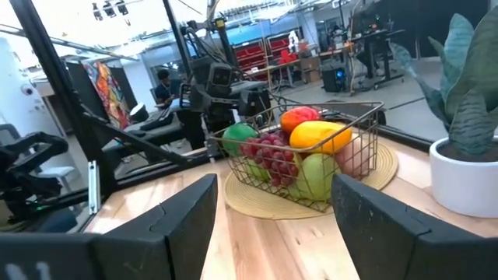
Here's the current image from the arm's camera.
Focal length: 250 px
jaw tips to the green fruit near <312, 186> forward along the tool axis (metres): 0.278
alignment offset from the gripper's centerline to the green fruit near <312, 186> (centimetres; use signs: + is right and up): 8.9, -16.3
